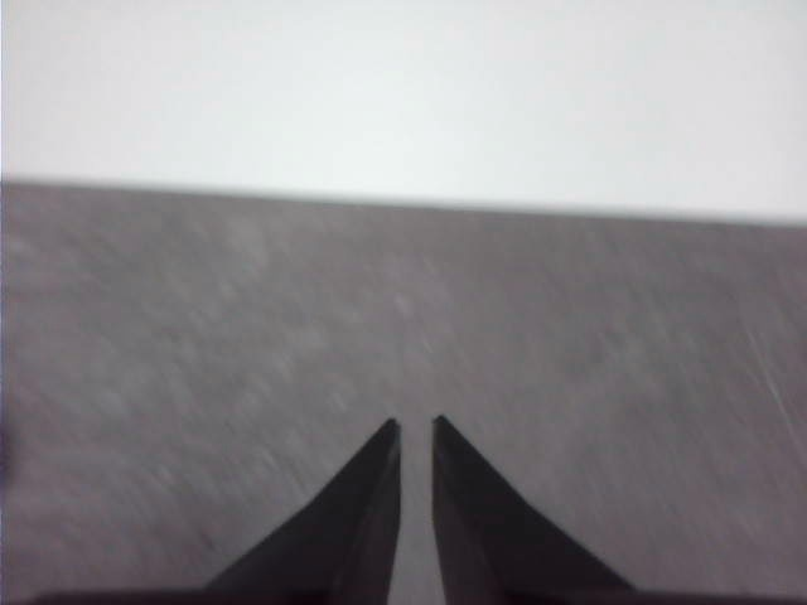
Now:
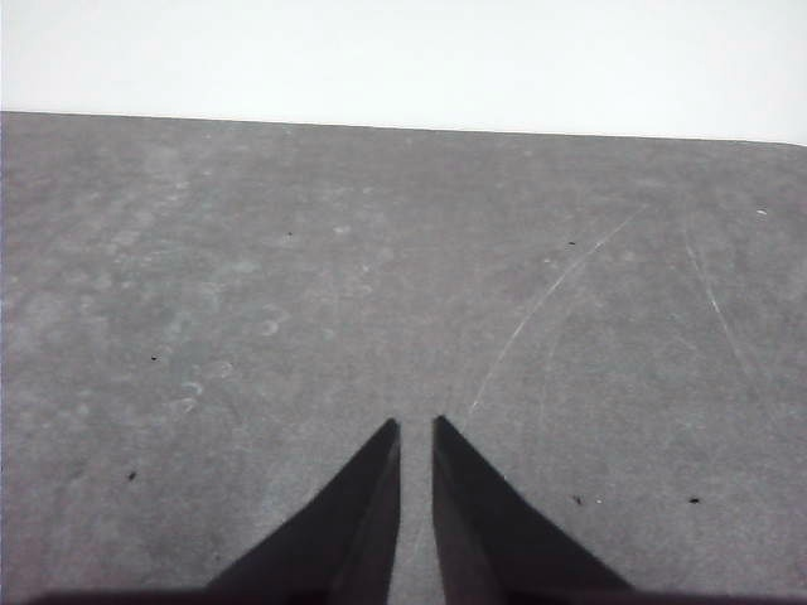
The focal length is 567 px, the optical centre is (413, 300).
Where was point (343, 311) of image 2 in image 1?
[402, 382]
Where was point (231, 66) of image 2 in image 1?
[312, 153]
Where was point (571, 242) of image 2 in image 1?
[629, 322]
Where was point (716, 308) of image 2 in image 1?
[781, 396]
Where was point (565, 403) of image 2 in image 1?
[618, 487]
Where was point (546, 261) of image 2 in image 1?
[602, 339]
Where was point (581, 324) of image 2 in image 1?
[638, 407]
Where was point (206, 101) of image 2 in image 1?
[287, 183]
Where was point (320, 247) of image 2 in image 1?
[383, 320]
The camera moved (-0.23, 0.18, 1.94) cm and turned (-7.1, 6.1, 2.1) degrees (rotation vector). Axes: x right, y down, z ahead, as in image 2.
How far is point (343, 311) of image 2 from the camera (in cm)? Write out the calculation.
In image 1: (402, 382)
Lens distortion: small
Corrected for the turn = (402, 382) rotated by (7.1, -6.1, -2.1) degrees = (343, 313)
Shift in y = 313 − 311 = 2 px, too small to triangulate
Estimated depth ≈ 36.3 cm
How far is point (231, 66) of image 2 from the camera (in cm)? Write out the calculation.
In image 1: (312, 153)
Lens distortion: small
Corrected for the turn = (312, 153) rotated by (7.1, -6.1, -2.1) degrees = (235, 75)
Shift in y = 75 − 66 = 9 px, too small to triangulate
Estimated depth ≈ 63.6 cm
